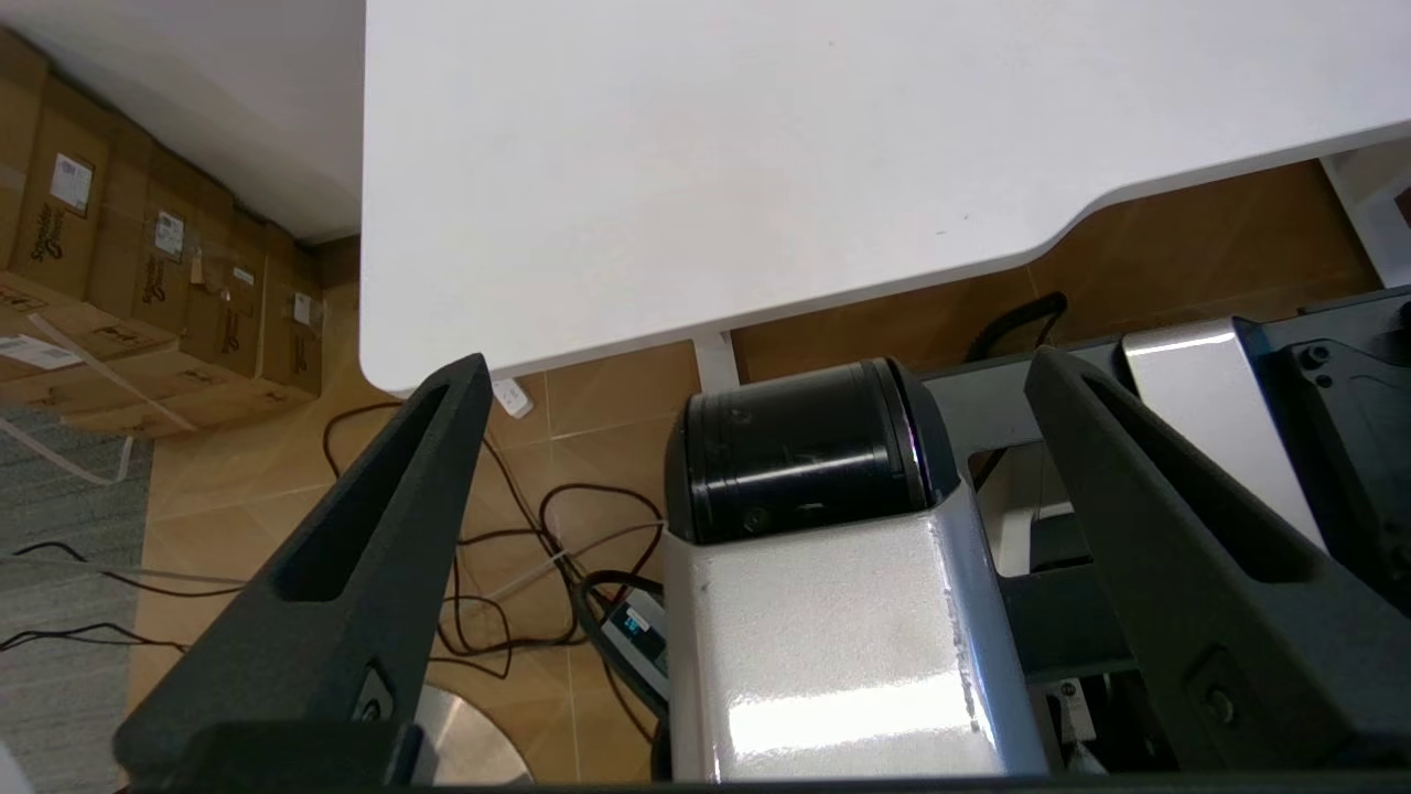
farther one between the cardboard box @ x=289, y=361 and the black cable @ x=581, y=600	The cardboard box
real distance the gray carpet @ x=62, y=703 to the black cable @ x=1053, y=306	1.858m
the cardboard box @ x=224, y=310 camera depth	1.148m
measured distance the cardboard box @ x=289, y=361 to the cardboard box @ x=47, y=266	0.433m
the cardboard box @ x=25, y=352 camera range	0.991m
